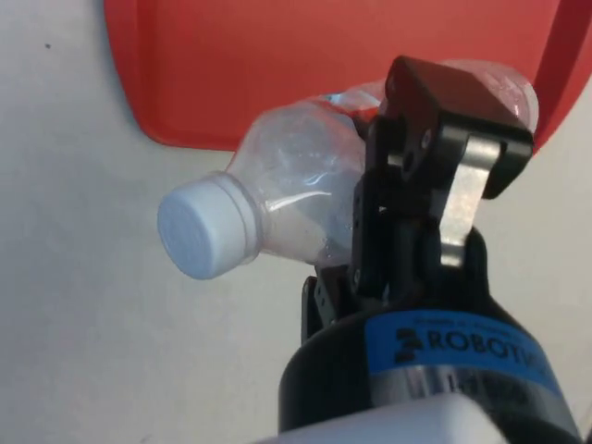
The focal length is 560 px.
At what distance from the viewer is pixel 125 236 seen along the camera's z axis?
490 mm

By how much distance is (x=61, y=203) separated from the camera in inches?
18.30

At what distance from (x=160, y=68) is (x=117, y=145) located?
0.236ft

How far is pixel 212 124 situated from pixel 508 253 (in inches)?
13.07

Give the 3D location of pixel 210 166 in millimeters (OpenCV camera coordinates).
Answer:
(-74, -56, 475)

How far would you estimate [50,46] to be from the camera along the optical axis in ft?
1.338

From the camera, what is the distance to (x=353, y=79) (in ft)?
1.507

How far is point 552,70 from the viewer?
484mm

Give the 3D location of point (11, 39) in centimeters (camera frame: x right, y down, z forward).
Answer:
(-20.2, -13.6, 40.1)

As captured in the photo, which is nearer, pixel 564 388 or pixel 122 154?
pixel 122 154

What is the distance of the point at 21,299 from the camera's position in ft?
1.636

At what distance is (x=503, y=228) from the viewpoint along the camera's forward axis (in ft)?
1.860

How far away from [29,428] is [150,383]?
128 mm

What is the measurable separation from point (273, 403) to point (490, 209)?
30.8cm

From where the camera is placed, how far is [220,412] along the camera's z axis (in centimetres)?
60.9

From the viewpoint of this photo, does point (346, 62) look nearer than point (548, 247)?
Yes

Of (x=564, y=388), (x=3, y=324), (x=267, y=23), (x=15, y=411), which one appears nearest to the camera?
(x=267, y=23)

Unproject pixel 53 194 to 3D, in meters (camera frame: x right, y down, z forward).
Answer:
(-0.198, -0.030, 0.459)

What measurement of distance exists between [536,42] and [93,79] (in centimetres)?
36.0

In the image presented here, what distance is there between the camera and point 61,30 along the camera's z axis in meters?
0.405

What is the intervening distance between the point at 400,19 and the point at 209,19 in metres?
0.149

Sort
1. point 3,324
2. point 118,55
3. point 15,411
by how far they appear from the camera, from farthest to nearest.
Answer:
point 15,411, point 3,324, point 118,55
